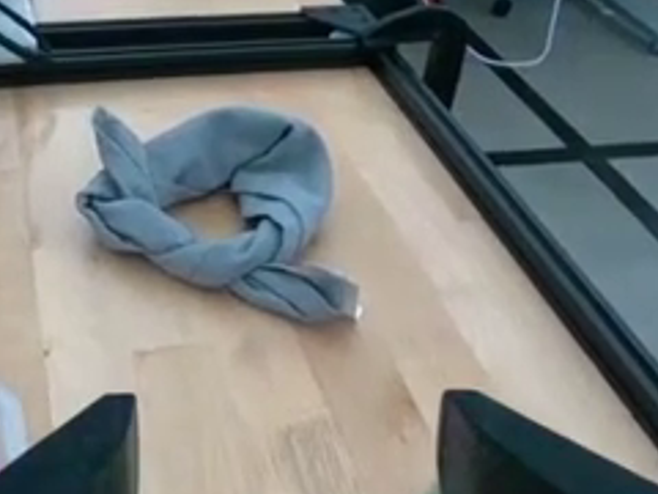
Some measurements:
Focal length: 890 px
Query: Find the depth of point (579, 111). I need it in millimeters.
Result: Estimated at 2647 mm.
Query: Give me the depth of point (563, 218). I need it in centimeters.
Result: It's 219.5 cm away.
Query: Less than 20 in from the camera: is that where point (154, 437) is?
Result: yep
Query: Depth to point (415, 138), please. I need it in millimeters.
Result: It's roughly 695 mm from the lens.
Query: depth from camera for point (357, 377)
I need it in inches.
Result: I'd say 19.1 in.
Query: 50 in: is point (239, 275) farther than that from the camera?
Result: nope
